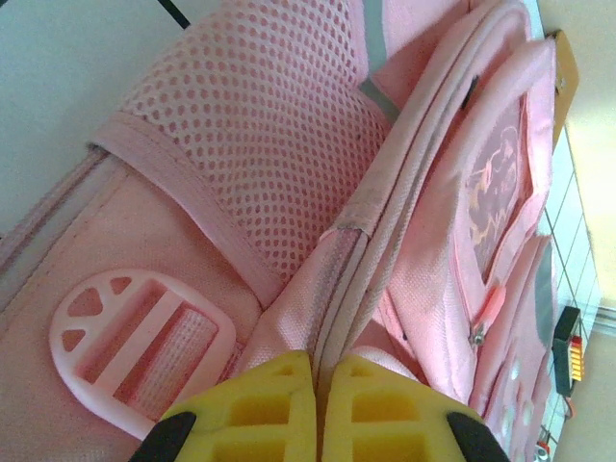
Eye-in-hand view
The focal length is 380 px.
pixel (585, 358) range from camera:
76.6 centimetres.
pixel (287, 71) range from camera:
14.3 centimetres.
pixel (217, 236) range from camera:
13.4 centimetres.
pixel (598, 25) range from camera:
35.6 centimetres.
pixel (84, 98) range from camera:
12.5 centimetres.
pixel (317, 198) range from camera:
15.4 centimetres.
